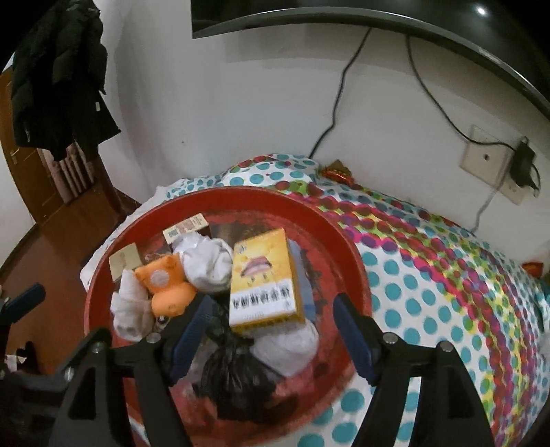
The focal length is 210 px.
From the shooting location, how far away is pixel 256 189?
310mm

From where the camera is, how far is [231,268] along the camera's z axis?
7.70 inches

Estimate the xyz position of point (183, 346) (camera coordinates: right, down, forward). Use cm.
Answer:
(-3.5, 4.3, 7.1)

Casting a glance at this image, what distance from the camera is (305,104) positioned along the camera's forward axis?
34.7 centimetres

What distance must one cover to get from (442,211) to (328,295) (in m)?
0.310

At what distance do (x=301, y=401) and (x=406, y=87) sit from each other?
0.441 metres

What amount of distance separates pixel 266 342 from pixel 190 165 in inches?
26.35

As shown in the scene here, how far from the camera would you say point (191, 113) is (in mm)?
511

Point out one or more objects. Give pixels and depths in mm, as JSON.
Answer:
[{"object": "black bag", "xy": [234, 371], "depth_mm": 138}, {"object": "yellow box", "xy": [263, 279], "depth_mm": 159}, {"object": "red tray", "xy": [220, 193], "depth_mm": 317}]

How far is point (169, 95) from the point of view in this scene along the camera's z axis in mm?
496

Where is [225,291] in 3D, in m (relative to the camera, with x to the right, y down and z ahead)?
(-0.043, 0.051, 0.192)

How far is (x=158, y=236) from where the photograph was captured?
296 mm

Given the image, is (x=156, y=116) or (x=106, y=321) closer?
(x=106, y=321)

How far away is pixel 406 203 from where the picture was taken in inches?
13.73

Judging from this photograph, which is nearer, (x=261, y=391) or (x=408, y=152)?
(x=261, y=391)

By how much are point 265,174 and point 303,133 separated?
0.128 metres

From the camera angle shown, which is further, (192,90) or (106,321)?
(192,90)

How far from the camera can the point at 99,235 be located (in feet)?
3.875
